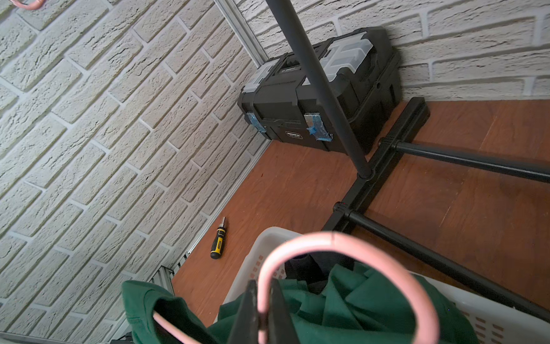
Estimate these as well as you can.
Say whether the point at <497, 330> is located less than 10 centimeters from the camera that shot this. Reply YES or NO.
NO

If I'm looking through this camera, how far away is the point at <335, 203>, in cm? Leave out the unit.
41.4

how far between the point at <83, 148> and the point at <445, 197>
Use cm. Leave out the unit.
78.3

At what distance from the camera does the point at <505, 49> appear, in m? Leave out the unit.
0.349

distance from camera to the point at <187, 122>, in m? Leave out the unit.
0.654

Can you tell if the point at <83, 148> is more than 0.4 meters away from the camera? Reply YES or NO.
YES

